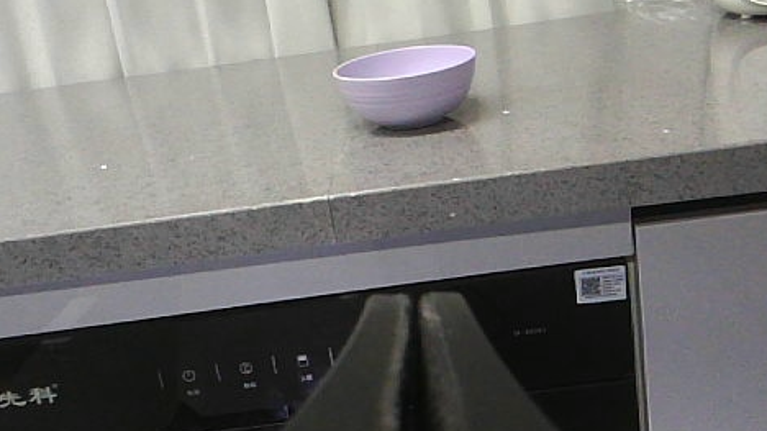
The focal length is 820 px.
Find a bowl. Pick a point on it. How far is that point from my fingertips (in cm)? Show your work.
Where the fingertips would meet: pixel (417, 355), depth ≈ 12.0 cm
Bowl: pixel (397, 87), depth ≈ 69.6 cm
Forward = object depth − fingertip depth = 69.6 − 12.0 = 57.6 cm
Right of the fingertips ≈ -1.7 cm
Down from the fingertips ≈ -8.4 cm
Straight-line distance = √(forward² + right² + down²) = √(57.6² + (-1.7)² + (-8.4)²) = 58.2 cm
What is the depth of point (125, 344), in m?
0.662
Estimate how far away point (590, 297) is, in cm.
65.0
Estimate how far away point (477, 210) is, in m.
0.606
